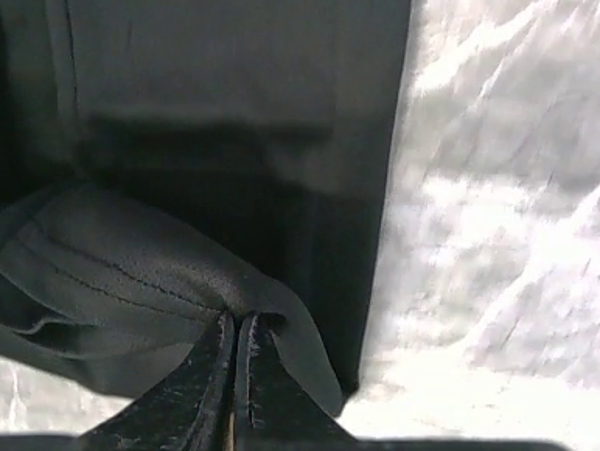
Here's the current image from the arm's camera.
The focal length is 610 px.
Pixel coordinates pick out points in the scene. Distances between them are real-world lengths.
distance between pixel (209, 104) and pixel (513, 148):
95mm.
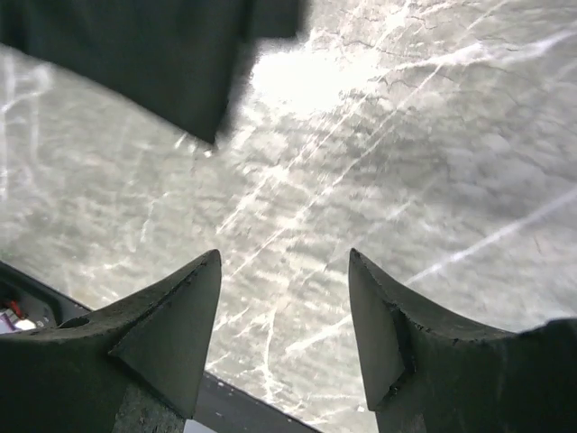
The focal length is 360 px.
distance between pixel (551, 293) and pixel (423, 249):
66mm.
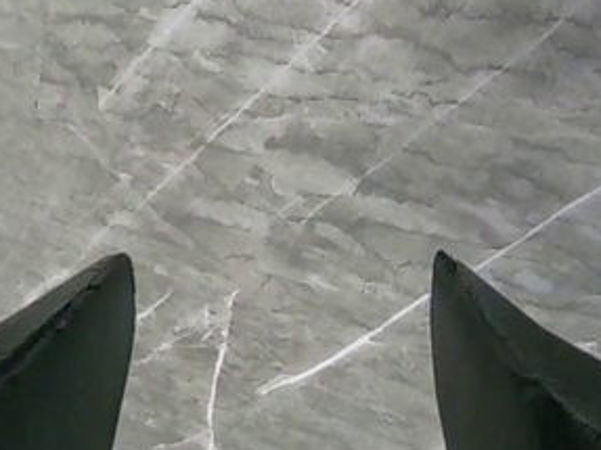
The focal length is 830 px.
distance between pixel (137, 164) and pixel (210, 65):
47mm.
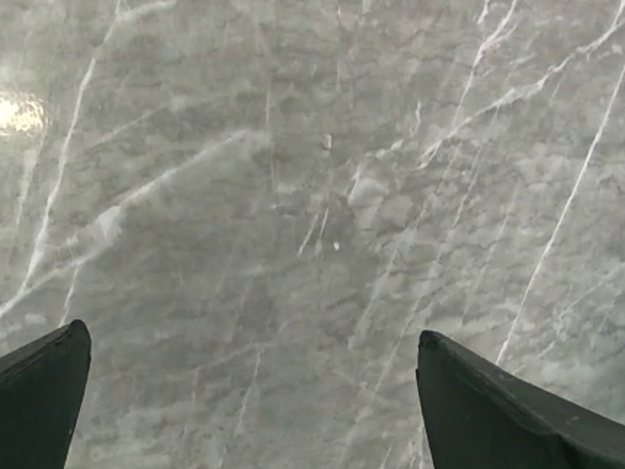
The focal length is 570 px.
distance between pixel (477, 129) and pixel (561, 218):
89mm.
